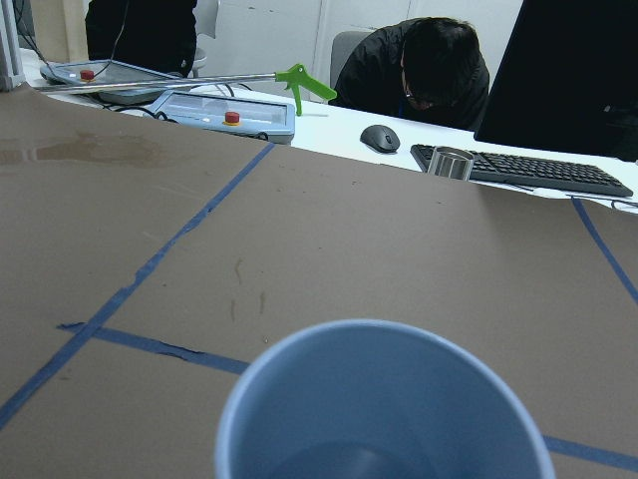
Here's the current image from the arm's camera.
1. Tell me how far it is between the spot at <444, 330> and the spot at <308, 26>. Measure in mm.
2315 millimetres.
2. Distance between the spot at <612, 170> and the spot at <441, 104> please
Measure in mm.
453 millimetres.
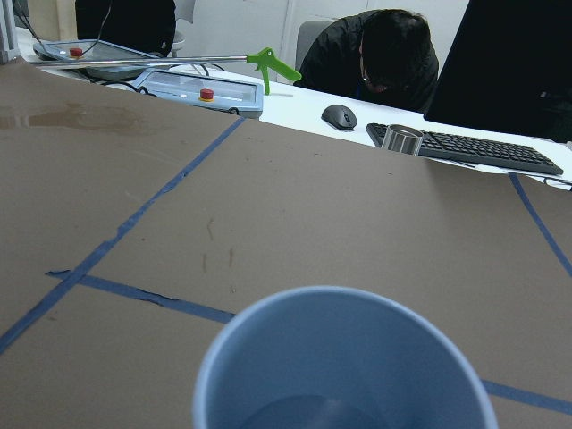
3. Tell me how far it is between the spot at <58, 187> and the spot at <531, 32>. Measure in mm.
645 millimetres.
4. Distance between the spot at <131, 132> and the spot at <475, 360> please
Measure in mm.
439 millimetres.
